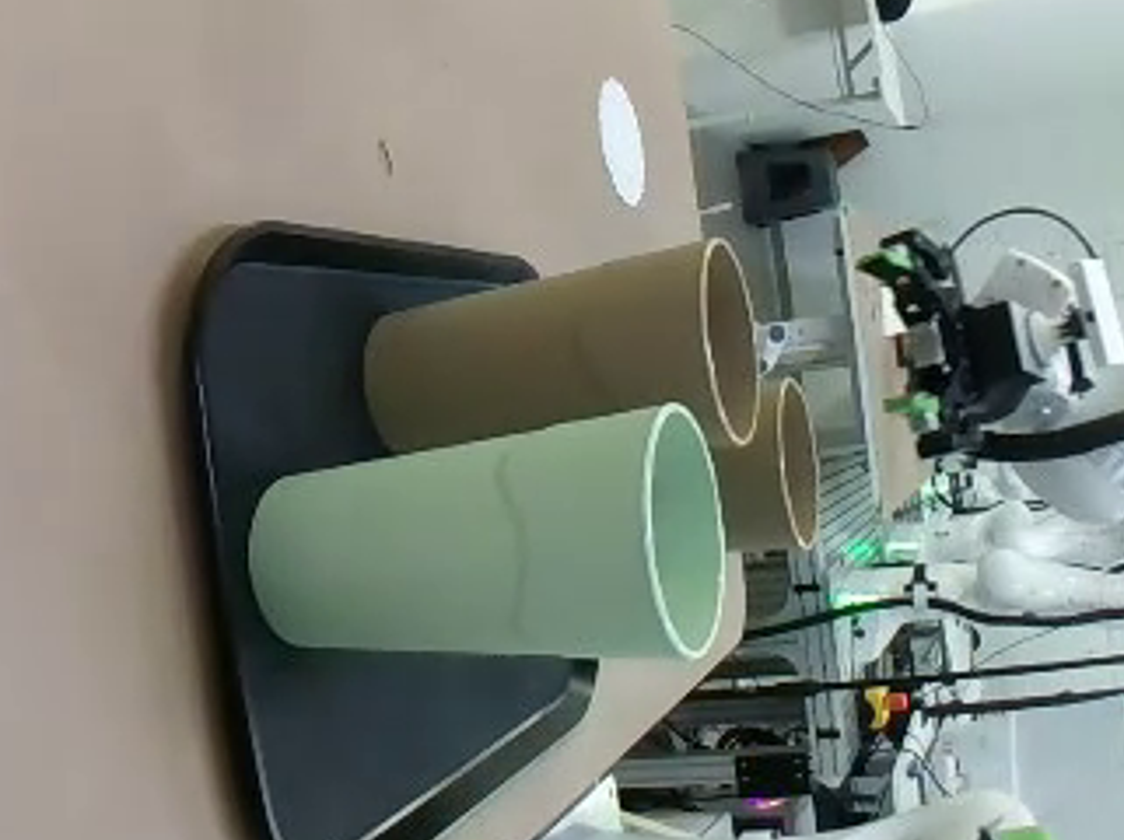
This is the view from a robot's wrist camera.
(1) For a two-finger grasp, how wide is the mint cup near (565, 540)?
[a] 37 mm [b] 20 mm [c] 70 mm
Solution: c
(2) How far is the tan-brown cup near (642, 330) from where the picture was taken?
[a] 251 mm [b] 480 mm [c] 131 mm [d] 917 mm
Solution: b
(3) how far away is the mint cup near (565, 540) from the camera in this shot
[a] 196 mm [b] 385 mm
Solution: b
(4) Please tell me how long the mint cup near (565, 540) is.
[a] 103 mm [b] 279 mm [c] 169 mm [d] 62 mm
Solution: c
